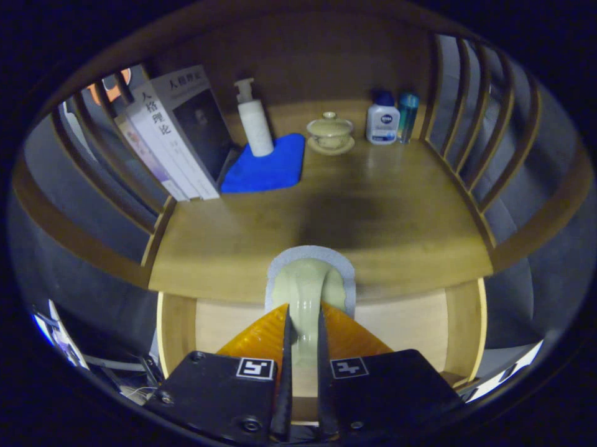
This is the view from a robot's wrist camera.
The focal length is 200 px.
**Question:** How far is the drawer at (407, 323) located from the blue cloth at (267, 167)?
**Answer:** 386 millimeters

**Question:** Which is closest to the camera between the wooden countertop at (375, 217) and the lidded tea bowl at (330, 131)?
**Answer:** The wooden countertop

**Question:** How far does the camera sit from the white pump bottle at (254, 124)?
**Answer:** 311 millimeters

